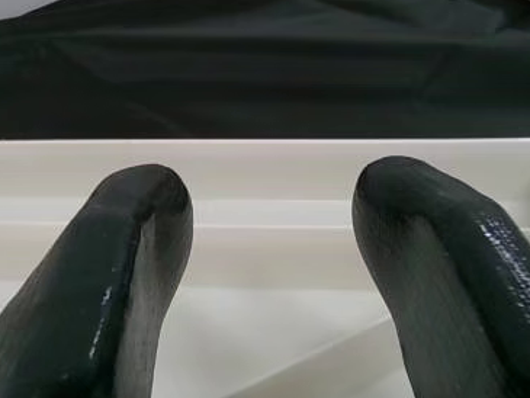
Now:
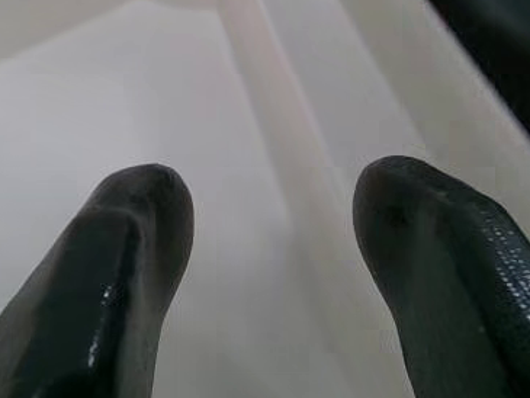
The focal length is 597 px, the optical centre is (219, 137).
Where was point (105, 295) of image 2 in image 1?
on the gripper
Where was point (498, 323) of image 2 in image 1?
on the gripper
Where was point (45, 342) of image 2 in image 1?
on the gripper
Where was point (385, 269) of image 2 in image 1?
on the gripper
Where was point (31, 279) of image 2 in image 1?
on the gripper
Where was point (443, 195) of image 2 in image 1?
on the gripper
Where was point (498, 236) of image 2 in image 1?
on the gripper
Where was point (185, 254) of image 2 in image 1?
on the gripper
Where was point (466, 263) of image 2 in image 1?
on the gripper
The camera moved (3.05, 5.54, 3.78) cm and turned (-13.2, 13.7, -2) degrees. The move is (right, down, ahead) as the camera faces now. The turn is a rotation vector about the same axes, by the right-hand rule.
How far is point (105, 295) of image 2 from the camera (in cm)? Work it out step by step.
Match in image 1: it moves with the camera, so can't triangulate
Estimated depth ≈ 6.2 cm
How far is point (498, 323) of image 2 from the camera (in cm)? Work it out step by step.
Match in image 1: it moves with the camera, so can't triangulate
Estimated depth ≈ 6.1 cm
